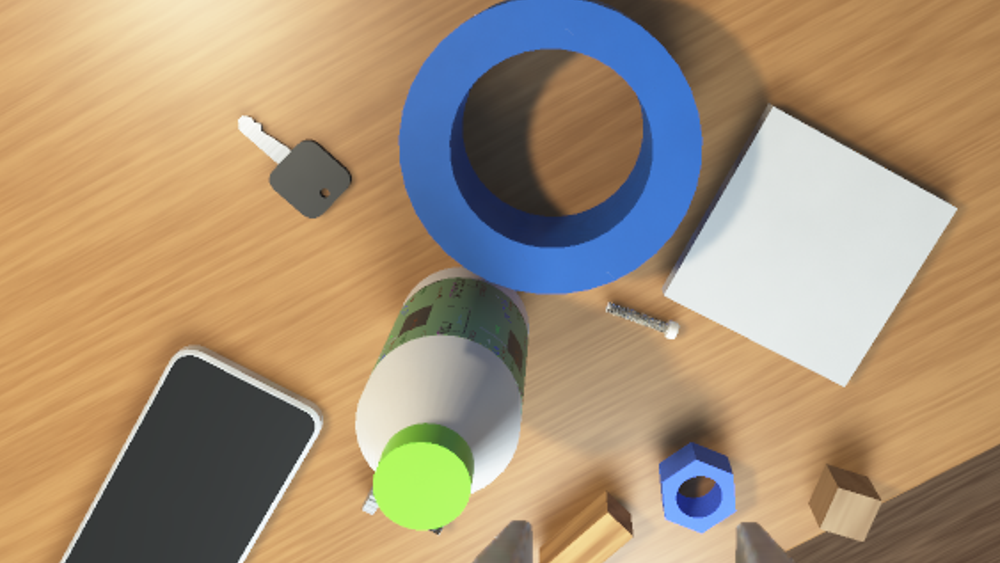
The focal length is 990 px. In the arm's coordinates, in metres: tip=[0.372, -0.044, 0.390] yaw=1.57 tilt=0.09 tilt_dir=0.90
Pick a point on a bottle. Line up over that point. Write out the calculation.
Bottle: pixel (444, 398)
Where the gripper would land: (585, 144)
Gap right in the picture ≈ -0.050 m
Gap up in the picture ≈ -0.063 m
Picture right, in the arm's axes = (cos(yaw), sin(yaw)) = (cos(1.57), sin(1.57)) = (0.001, 1.000)
Picture up, in the arm's axes = (-sin(yaw), cos(yaw)) = (-1.000, 0.001)
Move = gap right × picture right + gap up × picture up = -0.050 × (0.001, 1.000) + (-0.063) × (-1.000, 0.001) = (0.063, -0.050) m
Target = tip + move = (0.372, -0.044) + (0.063, -0.050) = (0.435, -0.094) m
Length of the move = √(0.063² + (-0.050)²) = 0.080 m
Lined up already (within 0.02 m)? 0.080 ≥ 0.02, so no
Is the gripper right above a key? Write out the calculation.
Key: pixel (301, 171)
Where the gripper would land: (585, 144)
Gap right in the picture ≈ -0.119 m
Gap up in the picture ≈ -0.009 m
Picture right, in the arm's axes = (cos(yaw), sin(yaw)) = (cos(1.57), sin(1.57)) = (0.001, 1.000)
Picture up, in the arm's axes = (-sin(yaw), cos(yaw)) = (-1.000, 0.001)
Move = gap right × picture right + gap up × picture up = -0.119 × (0.001, 1.000) + (-0.009) × (-1.000, 0.001) = (0.009, -0.119) m
Target = tip + move = (0.372, -0.044) + (0.009, -0.119) = (0.381, -0.163) m
Length of the move = √(0.009² + (-0.119)²) = 0.119 m
Lined up (within 0.02 m)? 0.119 ≥ 0.02, so no
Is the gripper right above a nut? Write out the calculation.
Nut: pixel (706, 505)
Where the gripper would land: (585, 144)
Gap right in the picture ≈ 0.052 m
Gap up in the picture ≈ -0.167 m
Picture right, in the arm's axes = (cos(yaw), sin(yaw)) = (cos(1.57), sin(1.57)) = (0.001, 1.000)
Picture up, in the arm's axes = (-sin(yaw), cos(yaw)) = (-1.000, 0.001)
Move = gap right × picture right + gap up × picture up = 0.052 × (0.001, 1.000) + (-0.167) × (-1.000, 0.001) = (0.167, 0.052) m
Target = tip + move = (0.372, -0.044) + (0.167, 0.052) = (0.539, 0.008) m
Length of the move = √(0.167² + 0.052²) = 0.175 m
Lined up (within 0.02 m)? 0.175 ≥ 0.02, so no
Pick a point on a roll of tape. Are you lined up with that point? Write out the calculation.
Roll of tape: pixel (523, 235)
Where the gripper would land: (585, 144)
Gap right in the picture ≈ -0.026 m
Gap up in the picture ≈ -0.029 m
Picture right, in the arm's axes = (cos(yaw), sin(yaw)) = (cos(1.57), sin(1.57)) = (0.001, 1.000)
Picture up, in the arm's axes = (-sin(yaw), cos(yaw)) = (-1.000, 0.001)
Move = gap right × picture right + gap up × picture up = -0.026 × (0.001, 1.000) + (-0.029) × (-1.000, 0.001) = (0.029, -0.026) m
Target = tip + move = (0.372, -0.044) + (0.029, -0.026) = (0.401, -0.070) m
Length of the move = √(0.029² + (-0.026)²) = 0.039 m
Lined up (within 0.02 m)? 0.039 ≥ 0.02, so no
